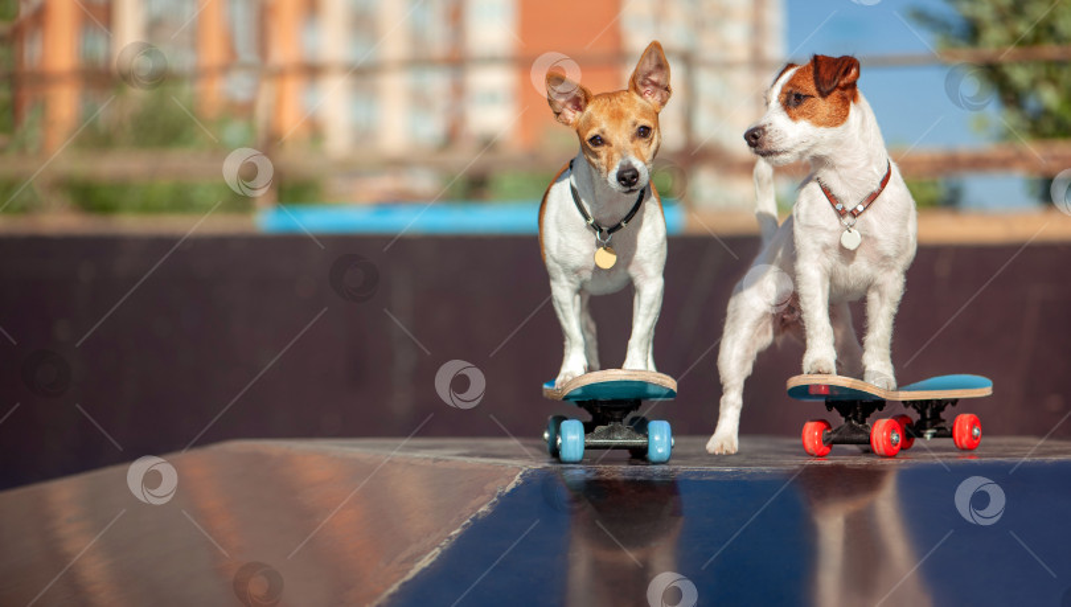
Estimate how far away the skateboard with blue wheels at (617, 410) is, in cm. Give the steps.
Edges: (543, 393), (676, 393)
Actual size ≈ 36.2 cm
Apparent size = 676 − 543 = 133 px
Focal length ≈ 1100 px
Depth = focal length × actual size / apparent size = 1100 × 36.2 / 133 = 299.4 cm
